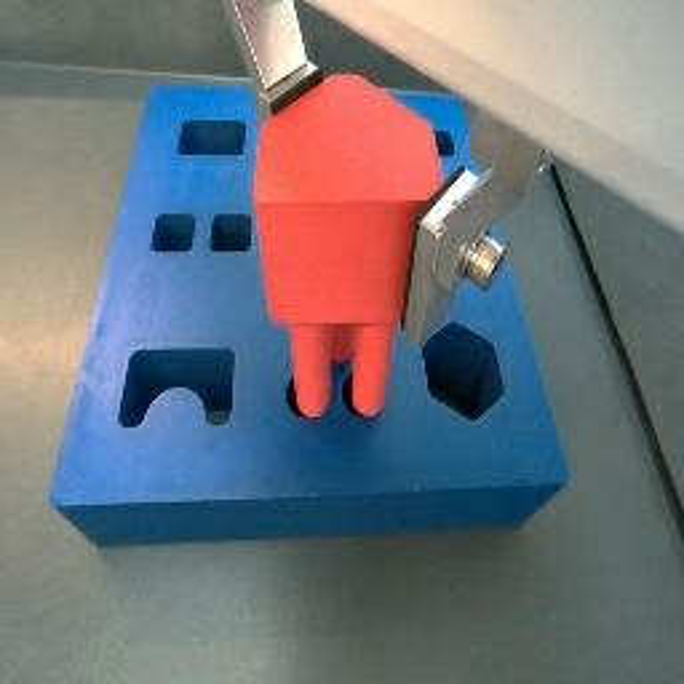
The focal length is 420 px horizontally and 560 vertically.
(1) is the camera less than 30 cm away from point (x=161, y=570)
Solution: Yes
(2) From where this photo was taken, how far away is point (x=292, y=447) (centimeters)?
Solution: 18.6 cm
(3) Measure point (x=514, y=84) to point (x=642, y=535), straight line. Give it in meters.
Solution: 0.244 m
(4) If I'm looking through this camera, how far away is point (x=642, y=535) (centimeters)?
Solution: 23.1 cm
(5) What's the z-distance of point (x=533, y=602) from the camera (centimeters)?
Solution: 21.2 cm
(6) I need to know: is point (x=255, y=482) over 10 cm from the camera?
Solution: Yes
